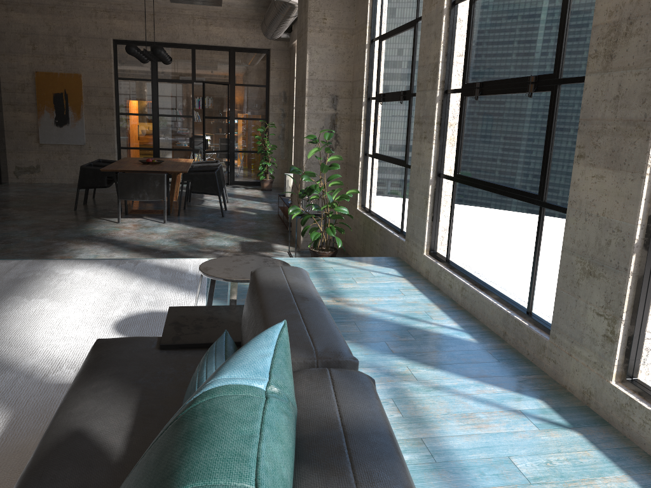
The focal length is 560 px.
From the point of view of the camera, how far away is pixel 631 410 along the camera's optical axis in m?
2.25

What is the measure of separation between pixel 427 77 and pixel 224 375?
395cm

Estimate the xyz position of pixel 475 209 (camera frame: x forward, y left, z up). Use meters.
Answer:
(3.77, -1.00, 0.23)

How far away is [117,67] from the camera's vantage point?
40.6 feet

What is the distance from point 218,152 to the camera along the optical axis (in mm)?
12929

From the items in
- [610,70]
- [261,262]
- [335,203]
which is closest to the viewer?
[610,70]

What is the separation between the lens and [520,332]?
3.07m

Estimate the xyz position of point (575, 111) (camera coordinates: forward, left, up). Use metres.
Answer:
(2.72, -1.21, 0.64)

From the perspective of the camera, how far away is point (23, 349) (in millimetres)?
2843

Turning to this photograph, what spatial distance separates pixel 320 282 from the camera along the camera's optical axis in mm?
4232

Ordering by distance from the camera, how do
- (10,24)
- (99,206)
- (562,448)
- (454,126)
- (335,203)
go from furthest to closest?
1. (10,24)
2. (99,206)
3. (335,203)
4. (454,126)
5. (562,448)

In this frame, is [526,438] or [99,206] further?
[99,206]

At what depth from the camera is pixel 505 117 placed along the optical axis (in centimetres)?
337

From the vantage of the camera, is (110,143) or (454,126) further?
(110,143)

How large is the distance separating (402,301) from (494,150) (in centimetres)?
117

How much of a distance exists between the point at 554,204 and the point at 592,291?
0.56 metres

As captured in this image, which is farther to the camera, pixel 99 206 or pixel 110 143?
pixel 110 143

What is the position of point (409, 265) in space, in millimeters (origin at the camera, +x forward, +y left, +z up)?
(4842, -718, -183)

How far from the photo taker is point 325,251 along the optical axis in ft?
20.1

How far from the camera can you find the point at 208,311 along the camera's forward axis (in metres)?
2.38

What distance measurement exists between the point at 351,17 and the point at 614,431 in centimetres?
568

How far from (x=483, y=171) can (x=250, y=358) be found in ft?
9.88

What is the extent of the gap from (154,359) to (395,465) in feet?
4.05
